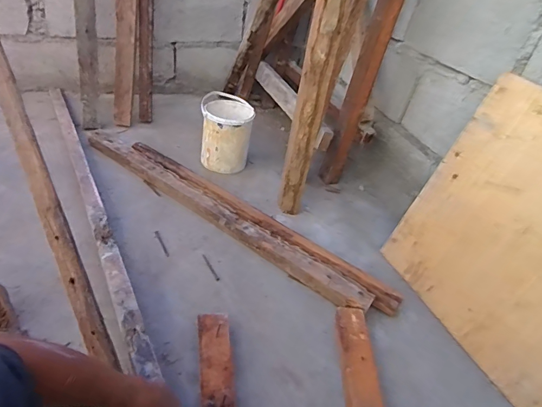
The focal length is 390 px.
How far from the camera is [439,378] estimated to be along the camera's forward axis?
2.857 feet

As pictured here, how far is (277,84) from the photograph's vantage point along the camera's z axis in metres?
1.616

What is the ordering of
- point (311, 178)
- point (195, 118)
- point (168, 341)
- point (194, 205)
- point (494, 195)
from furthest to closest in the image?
point (195, 118)
point (311, 178)
point (194, 205)
point (494, 195)
point (168, 341)

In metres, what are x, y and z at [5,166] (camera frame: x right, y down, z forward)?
(-0.864, -0.121, 1.196)

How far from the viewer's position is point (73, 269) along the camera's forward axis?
630 mm

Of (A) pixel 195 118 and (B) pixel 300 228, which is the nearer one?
(B) pixel 300 228

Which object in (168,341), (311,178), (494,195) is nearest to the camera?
(168,341)

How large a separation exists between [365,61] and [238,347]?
0.931 metres

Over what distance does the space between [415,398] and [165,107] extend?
4.753 feet

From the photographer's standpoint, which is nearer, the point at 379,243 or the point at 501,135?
the point at 501,135

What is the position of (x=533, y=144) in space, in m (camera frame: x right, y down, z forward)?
(0.536, -0.122, 0.874)

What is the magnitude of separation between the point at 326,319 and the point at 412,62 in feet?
2.761

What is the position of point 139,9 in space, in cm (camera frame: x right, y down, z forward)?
(-49.7, -72.6, 143.4)

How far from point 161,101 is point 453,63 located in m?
1.185

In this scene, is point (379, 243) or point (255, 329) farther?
point (379, 243)

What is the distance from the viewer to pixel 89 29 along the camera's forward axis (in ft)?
4.557

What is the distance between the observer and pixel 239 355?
0.815 metres

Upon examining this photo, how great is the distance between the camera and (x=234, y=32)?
5.880 ft

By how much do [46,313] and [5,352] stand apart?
575 mm

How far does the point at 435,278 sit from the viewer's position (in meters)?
1.024

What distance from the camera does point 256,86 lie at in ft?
6.377

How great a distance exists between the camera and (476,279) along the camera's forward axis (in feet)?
3.081

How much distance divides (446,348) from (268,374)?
42.6cm
